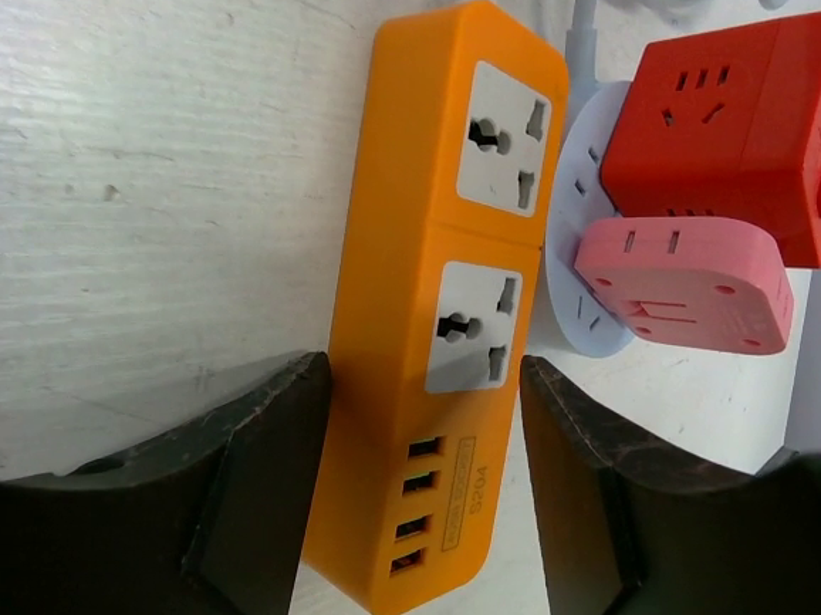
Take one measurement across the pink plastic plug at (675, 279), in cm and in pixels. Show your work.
True size ≈ 6.5 cm
Edges: (576, 268), (792, 292)
Apparent size = sqrt((792 - 576)^2 + (292 - 268)^2) = 217 px
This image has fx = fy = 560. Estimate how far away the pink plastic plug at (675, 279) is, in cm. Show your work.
Distance = focal length * true size / apparent size = 560 * 6.5 / 217 = 16.8 cm
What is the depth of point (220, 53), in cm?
12.0
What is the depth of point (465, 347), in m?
0.15
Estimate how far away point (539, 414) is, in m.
0.12
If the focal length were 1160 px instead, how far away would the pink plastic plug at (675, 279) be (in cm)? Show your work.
Distance = focal length * true size / apparent size = 1160 * 6.5 / 217 = 34.7 cm
